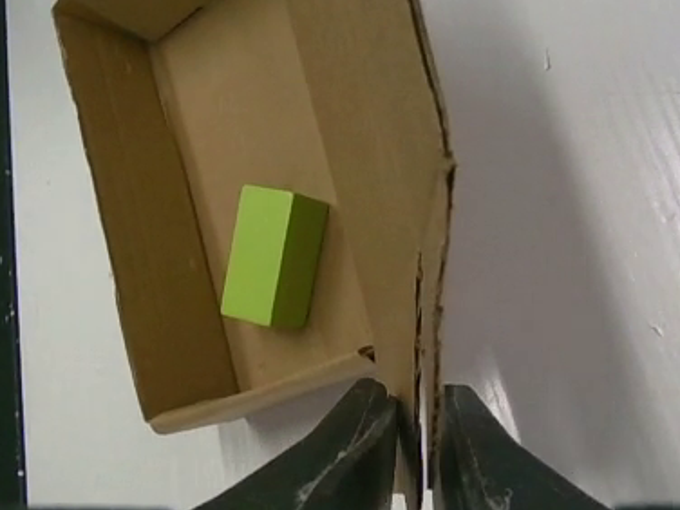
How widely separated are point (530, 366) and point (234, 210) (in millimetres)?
143

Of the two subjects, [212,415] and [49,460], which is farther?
[49,460]

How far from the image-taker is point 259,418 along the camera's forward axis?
0.290 metres

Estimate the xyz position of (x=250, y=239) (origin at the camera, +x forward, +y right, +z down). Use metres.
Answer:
(0.273, -0.033, -0.005)

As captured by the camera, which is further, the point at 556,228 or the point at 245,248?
the point at 245,248

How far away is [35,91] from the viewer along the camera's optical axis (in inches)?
17.57

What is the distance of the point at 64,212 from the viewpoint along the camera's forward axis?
0.400 m

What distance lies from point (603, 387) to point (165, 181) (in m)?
0.198

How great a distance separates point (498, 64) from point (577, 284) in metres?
0.094

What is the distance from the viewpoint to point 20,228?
1.371ft

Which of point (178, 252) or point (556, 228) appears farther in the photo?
point (178, 252)

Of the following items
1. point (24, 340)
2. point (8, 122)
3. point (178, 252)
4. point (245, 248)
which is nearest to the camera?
point (245, 248)

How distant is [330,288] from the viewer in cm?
27.7

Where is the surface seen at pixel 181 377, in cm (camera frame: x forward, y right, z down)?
(27.5, -5.9, 4.7)

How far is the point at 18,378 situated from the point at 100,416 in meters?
0.070

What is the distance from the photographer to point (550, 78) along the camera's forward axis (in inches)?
10.15

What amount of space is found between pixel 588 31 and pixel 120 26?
19.9 cm

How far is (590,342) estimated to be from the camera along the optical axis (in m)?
0.223

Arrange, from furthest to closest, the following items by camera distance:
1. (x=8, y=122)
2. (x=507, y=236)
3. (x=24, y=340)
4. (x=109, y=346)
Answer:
1. (x=8, y=122)
2. (x=24, y=340)
3. (x=109, y=346)
4. (x=507, y=236)

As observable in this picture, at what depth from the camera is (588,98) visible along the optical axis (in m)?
0.247

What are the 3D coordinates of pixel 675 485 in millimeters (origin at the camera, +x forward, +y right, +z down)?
(197, 100, 69)

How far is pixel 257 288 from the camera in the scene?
268 mm

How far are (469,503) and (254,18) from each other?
0.273 m
